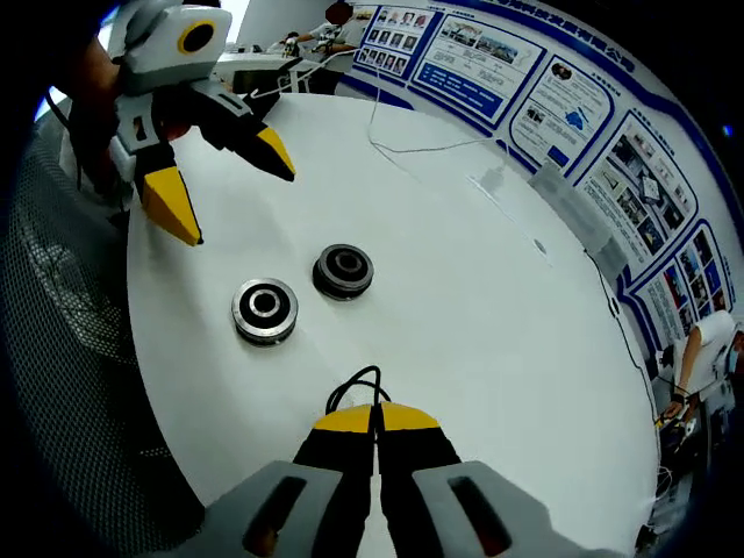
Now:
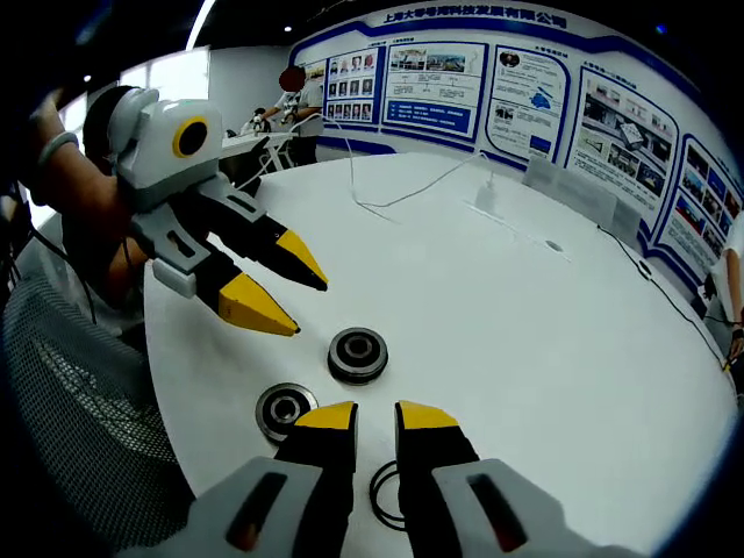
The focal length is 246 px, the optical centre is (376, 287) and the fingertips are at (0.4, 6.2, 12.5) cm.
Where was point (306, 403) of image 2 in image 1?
[287, 302]
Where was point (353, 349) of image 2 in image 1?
[343, 262]
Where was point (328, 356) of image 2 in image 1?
[315, 263]
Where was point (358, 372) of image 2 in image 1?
[342, 285]
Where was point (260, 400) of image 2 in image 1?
[241, 290]
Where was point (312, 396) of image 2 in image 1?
[293, 297]
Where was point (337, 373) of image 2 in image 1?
[321, 281]
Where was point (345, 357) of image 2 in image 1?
[333, 267]
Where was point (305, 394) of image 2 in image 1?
[287, 292]
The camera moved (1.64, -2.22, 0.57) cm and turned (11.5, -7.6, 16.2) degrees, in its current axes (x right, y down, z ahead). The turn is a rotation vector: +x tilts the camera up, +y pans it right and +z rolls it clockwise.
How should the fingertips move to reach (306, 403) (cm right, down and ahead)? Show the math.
Same point in image 1: (287, 302)
Lens distortion: too large to triangulate
Depth ≈ 13.3 cm
Right of the camera ≈ -4.2 cm
Down from the camera ≈ 7.1 cm
From the fingertips = (right, down, depth) - fingertips = (-4.2, 7.1, 13.3) - (0.4, 6.2, 12.5) = (-4.6, 0.9, 0.8) cm
Between the fingers? maybe
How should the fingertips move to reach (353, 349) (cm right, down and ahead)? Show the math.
Same point in image 1: (343, 262)
Lens distortion: small
Without the rotation = (343, 262) rotated by (-11.5, 7.6, -16.2) degrees = (377, 317)
Parallax in y = 317 - 349 = -32 px
Pixels from centre = 317 - 287 = 30 px
Depth = (focal length × move down - pixels from centre × move ahead) / parallax = (246 × (-2.22) - 30 × 0.57) / (-32) = (-546.12 - 17.1) / (-32) = -563.22 / (-32) = 17.6 cm
Right of the camera = (x - centre x) × depth / focal length = (353 - 376) × 17.6 / 246 = -1.6 cm
Down from the camera = (y - centre y) × depth / focal length = (349 - 287) × 17.6 / 246 = 4.4 cm
From the fingertips = (right, down, depth) - fingertips = (-1.6, 4.4, 17.6) - (0.4, 6.2, 12.5) = (-2.0, -1.8, 5.1) cm
Between the fingers? no
